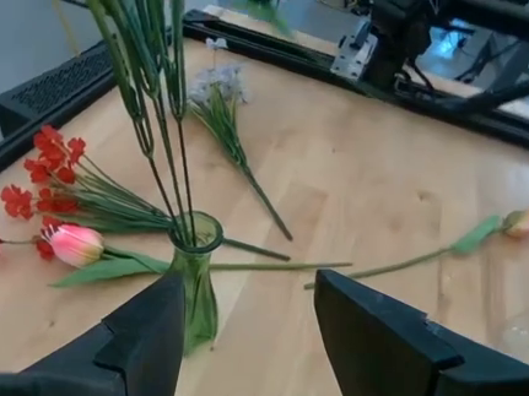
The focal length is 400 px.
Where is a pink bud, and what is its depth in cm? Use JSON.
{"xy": [76, 240], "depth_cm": 35.7}
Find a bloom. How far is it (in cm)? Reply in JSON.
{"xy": [523, 221], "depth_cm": 48.1}
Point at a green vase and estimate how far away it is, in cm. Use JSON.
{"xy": [190, 261], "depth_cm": 26.9}
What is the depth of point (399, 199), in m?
0.52
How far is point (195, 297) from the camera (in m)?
0.30
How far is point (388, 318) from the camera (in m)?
0.07
